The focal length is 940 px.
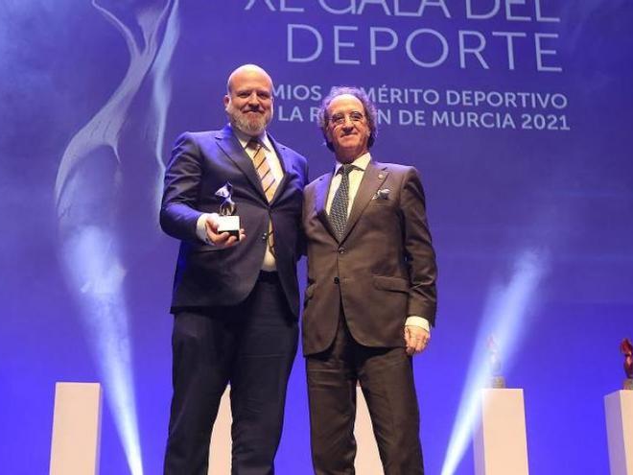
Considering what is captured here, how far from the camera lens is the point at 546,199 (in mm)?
4625

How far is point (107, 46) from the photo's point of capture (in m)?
4.57

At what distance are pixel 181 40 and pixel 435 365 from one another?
201 cm

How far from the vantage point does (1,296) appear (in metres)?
4.26

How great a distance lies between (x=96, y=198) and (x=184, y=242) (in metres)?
2.09

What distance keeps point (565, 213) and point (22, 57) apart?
109 inches

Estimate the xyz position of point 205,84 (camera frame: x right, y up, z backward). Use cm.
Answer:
(-54, 75, -458)

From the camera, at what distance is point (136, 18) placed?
4.62 m

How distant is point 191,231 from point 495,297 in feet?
8.29

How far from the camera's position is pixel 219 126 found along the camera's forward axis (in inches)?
178

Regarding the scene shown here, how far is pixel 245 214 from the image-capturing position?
2.42 meters

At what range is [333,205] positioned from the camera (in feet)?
8.49

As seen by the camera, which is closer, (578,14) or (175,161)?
(175,161)

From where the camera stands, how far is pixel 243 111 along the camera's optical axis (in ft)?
8.31

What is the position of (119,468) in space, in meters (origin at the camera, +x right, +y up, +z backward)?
(-0.87, -1.03, -4.14)

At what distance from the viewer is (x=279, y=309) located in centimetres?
239

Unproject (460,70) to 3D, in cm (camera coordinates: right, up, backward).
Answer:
(73, 84, -473)

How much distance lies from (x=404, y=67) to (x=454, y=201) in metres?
0.73

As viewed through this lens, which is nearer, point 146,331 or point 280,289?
point 280,289

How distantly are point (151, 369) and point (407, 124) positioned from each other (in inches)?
67.5

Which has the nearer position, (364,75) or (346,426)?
(346,426)
